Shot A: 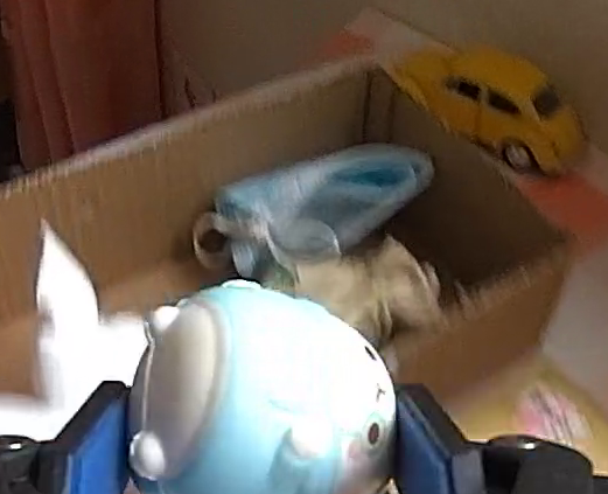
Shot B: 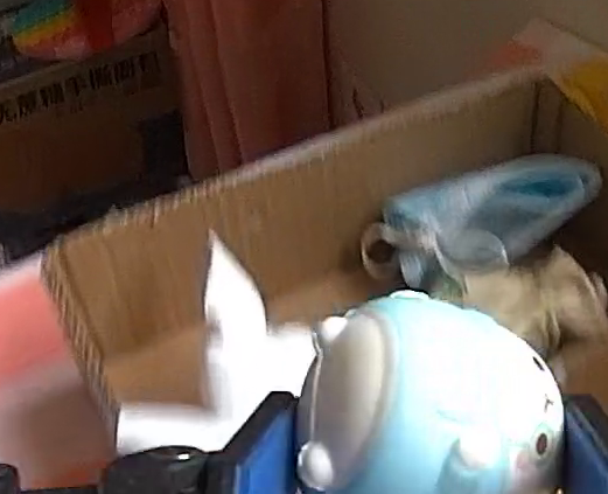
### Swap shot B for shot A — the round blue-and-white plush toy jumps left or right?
left

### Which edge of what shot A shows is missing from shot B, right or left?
right

